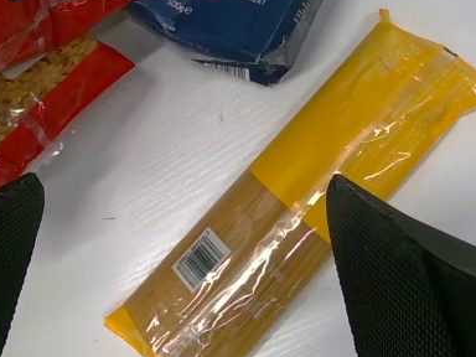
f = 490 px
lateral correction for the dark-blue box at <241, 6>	right
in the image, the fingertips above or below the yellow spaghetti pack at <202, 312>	above
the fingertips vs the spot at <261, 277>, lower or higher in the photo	higher
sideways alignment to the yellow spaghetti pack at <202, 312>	0.007 m right
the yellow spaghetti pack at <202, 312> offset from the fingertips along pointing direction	0.024 m
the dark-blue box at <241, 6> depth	0.309 m
